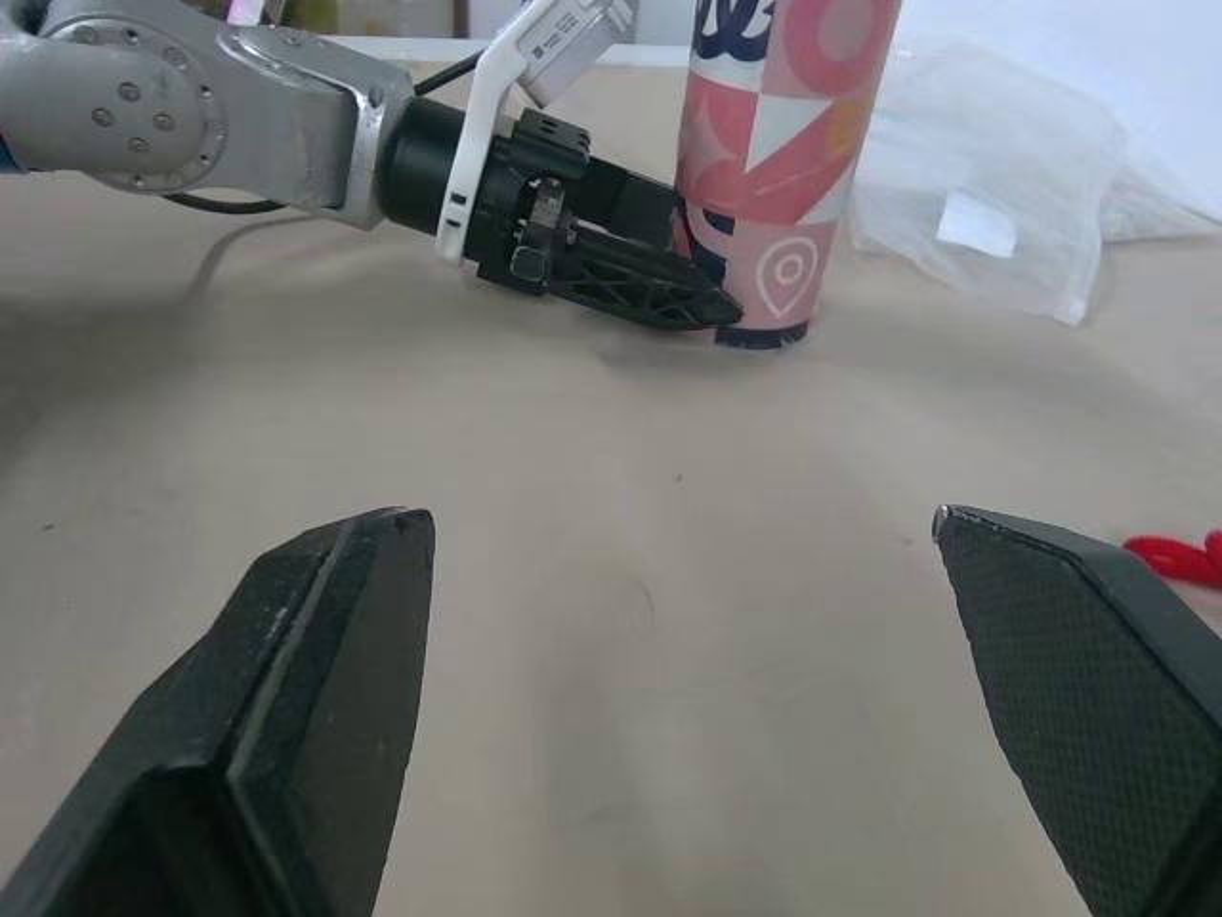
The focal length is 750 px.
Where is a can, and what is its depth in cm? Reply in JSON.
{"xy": [787, 71], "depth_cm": 23.4}
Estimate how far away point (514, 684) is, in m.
0.158
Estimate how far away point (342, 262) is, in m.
0.305
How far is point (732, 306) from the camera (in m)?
0.281
